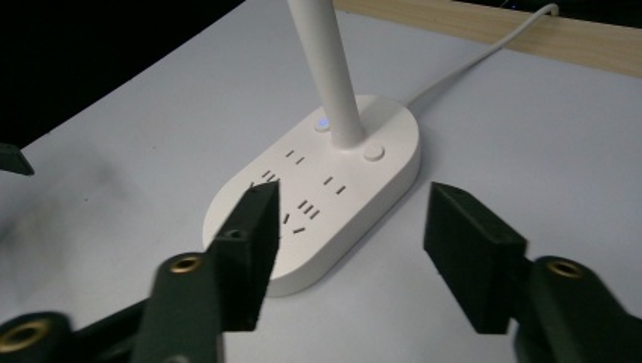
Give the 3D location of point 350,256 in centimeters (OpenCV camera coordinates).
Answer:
(2.0, 5.1, 22.3)

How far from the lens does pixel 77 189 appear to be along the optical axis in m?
0.35

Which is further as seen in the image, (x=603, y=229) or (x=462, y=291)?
(x=603, y=229)

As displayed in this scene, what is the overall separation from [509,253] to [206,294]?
0.06 metres

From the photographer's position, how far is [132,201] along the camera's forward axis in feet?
1.03

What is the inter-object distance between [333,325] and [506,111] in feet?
0.69

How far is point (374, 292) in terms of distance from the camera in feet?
0.67

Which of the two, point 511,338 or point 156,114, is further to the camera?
point 156,114

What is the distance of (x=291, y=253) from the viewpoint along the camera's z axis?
0.661ft

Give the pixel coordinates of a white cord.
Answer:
(500, 46)

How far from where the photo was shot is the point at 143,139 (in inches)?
14.74

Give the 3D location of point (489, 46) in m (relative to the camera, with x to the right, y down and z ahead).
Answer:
(0.160, -0.128, 0.309)

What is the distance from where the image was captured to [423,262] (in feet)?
0.68

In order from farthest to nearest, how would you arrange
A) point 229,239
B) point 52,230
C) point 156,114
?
point 156,114, point 52,230, point 229,239

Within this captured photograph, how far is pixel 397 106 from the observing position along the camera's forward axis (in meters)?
0.25

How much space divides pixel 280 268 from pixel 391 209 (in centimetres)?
9.0

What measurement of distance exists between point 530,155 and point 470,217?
18.9 cm

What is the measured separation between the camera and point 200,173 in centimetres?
31.4
